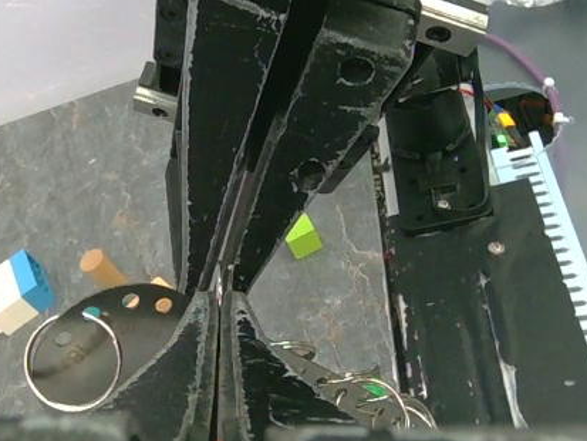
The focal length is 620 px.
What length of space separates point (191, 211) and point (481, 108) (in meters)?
0.378

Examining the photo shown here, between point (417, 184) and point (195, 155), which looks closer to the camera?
point (195, 155)

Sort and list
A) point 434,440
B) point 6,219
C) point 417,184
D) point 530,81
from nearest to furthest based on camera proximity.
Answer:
point 434,440, point 417,184, point 530,81, point 6,219

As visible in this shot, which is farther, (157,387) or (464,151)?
(464,151)

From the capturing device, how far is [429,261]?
0.478 m

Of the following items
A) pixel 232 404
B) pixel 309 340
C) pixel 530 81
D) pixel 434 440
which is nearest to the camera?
pixel 434 440

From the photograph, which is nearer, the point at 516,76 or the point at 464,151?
the point at 464,151

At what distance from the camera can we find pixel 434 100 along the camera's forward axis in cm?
49.4

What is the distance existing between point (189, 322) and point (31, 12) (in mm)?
789

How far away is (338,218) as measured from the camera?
0.536 meters

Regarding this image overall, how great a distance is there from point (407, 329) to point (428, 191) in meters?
0.122

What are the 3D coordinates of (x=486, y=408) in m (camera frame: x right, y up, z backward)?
(0.119, -0.118, -0.396)

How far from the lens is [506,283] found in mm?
445

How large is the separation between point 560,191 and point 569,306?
0.100 m

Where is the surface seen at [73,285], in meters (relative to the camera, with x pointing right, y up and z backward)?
(-0.220, -0.064, -0.592)

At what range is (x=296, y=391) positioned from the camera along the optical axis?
88mm

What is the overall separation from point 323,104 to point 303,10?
0.022 m

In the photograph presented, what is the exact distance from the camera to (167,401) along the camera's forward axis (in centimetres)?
8.2

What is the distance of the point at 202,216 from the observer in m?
0.167

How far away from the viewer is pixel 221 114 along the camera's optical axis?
0.152m

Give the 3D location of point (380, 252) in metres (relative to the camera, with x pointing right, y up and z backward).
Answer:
(0.067, -0.026, -0.499)

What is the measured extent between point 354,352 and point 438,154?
7.15 inches

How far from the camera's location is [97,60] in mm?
836
